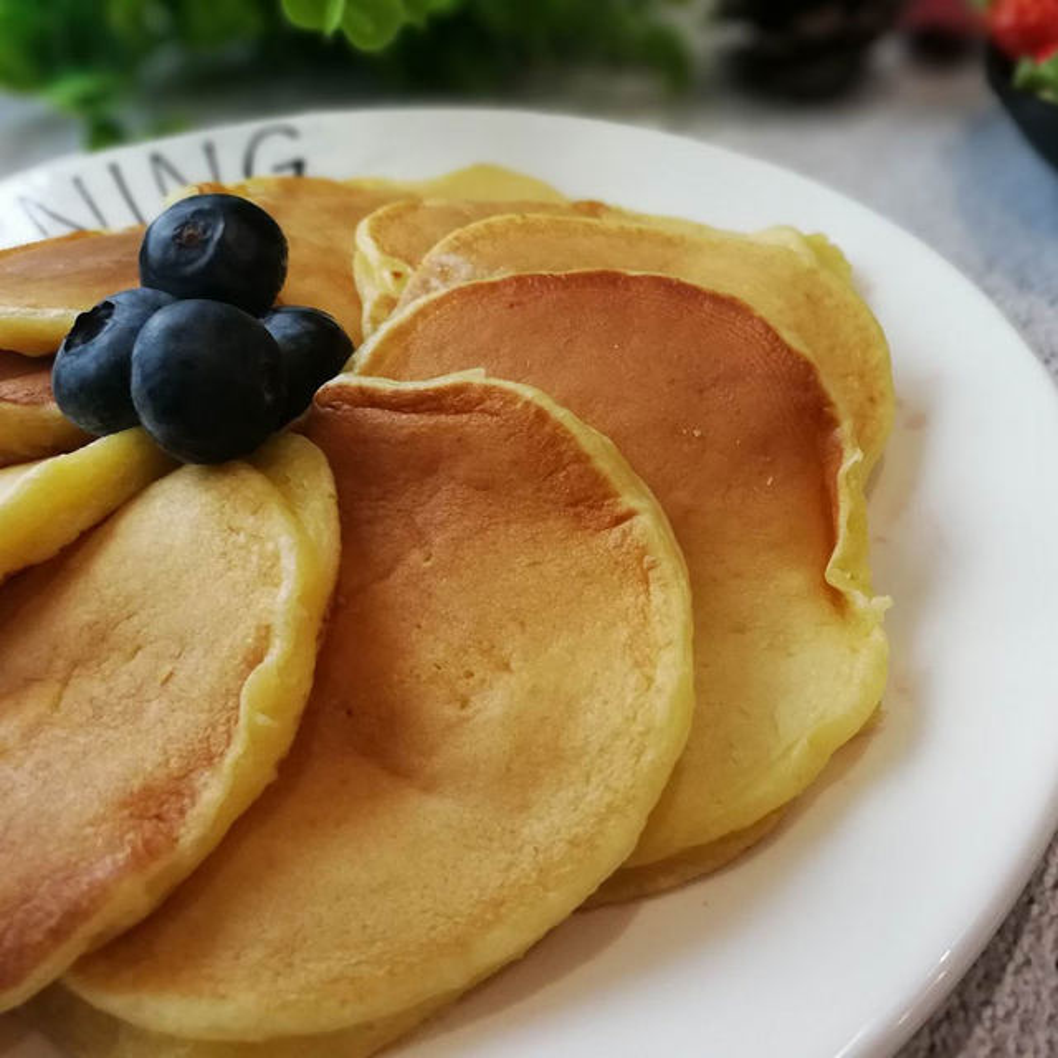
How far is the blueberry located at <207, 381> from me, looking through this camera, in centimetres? 18.4 centimetres.
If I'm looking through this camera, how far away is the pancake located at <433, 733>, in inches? 7.0 inches.
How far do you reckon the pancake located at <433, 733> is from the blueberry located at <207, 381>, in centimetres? 4.3 centimetres.
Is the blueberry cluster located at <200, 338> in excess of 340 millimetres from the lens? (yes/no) No.
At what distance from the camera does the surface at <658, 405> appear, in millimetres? 204 millimetres.
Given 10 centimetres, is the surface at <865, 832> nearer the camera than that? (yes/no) No.
